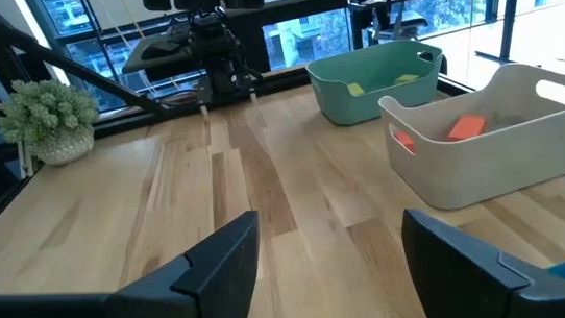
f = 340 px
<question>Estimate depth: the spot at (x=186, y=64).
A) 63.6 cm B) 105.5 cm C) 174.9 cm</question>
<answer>B</answer>
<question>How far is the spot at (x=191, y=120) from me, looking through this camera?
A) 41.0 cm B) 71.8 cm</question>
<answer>B</answer>
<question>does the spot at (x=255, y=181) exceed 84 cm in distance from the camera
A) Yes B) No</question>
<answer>B</answer>
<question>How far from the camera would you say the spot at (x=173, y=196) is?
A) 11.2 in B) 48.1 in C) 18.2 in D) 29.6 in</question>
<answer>C</answer>
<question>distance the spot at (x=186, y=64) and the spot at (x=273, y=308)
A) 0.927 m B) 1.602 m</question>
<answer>A</answer>
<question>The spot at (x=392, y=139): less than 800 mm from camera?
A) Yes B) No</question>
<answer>A</answer>
